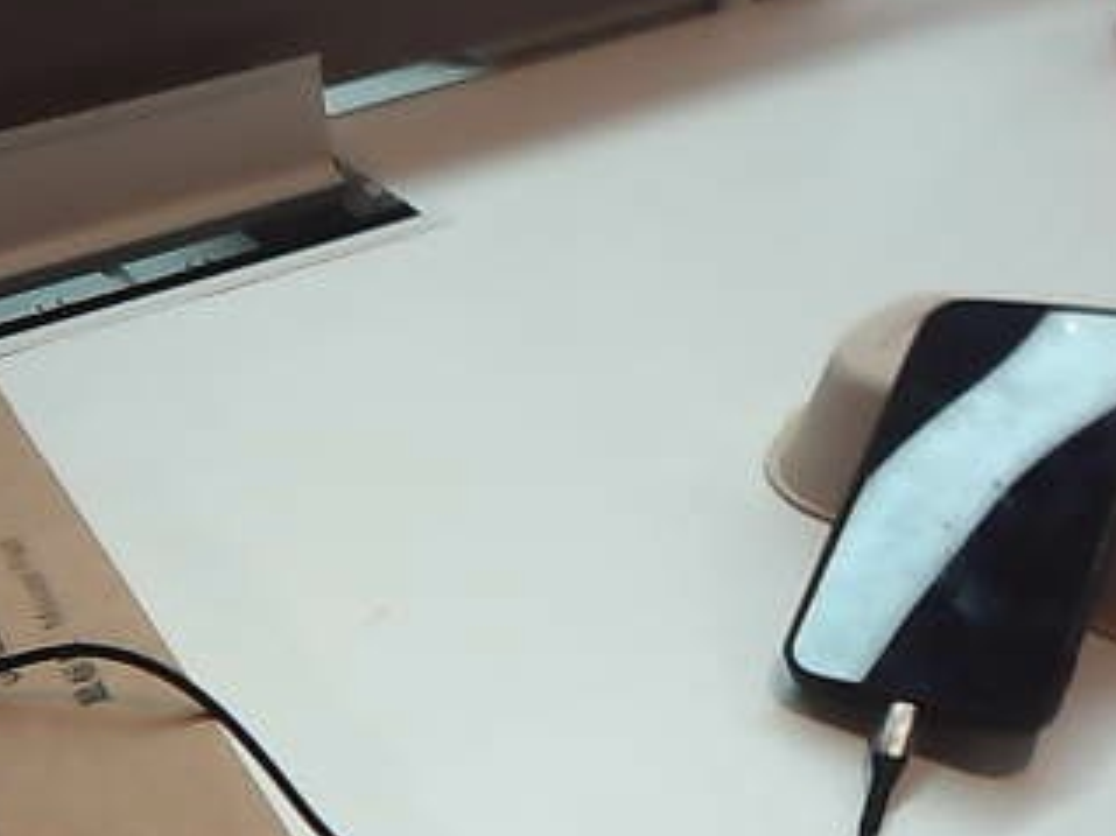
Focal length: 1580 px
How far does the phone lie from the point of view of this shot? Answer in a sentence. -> Relative to the camera, the phone sits at a depth of 19.5 inches.
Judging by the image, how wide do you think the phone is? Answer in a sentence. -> The phone measures 3.1 inches across.
